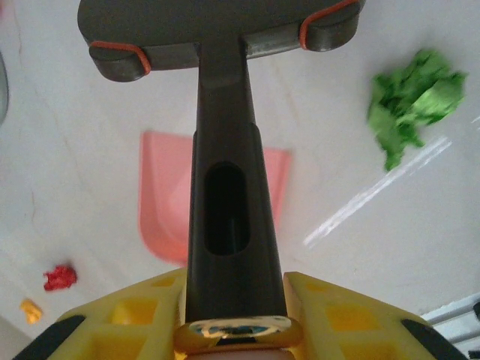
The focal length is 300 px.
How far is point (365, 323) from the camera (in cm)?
7.0
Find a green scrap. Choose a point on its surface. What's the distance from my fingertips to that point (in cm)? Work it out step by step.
Where the fingertips would meet: at (242, 285), depth ≈ 9.4 cm
Green scrap: at (412, 97), depth ≈ 18.0 cm
Ahead = object depth − fingertip depth = 18.0 − 9.4 = 8.6 cm
Right of the fingertips ≈ 10.6 cm
Down from the fingertips ≈ -8.4 cm
Straight-line distance = √(ahead² + right² + down²) = √(8.6² + 10.6² + (-8.4)²) = 16.0 cm
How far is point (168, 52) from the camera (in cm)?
12.7
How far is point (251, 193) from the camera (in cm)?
8.3
